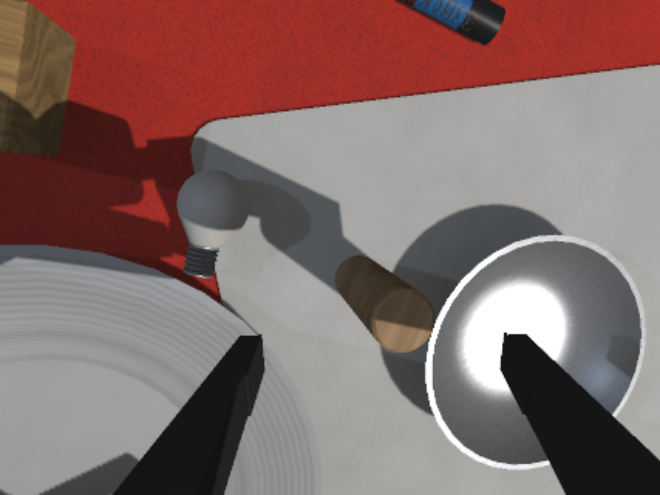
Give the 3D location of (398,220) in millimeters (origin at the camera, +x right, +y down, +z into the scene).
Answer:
(36, -14, 247)

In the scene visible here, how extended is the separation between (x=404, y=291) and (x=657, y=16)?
0.748 feet

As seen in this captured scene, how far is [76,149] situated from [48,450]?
0.142 metres

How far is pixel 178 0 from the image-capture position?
0.711 feet

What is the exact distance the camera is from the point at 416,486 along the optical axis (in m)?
0.275

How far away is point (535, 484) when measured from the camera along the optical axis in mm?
290

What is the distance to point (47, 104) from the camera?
0.195m

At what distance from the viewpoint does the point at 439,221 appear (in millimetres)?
252

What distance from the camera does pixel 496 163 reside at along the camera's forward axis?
25.2 cm

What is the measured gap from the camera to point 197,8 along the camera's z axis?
21.9cm

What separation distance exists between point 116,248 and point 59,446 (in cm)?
9.9

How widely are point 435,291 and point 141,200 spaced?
0.155 metres

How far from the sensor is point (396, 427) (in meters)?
0.266

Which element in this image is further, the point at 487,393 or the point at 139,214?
the point at 487,393

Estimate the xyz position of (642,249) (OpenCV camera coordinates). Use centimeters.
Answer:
(18.9, 0.1, 27.7)
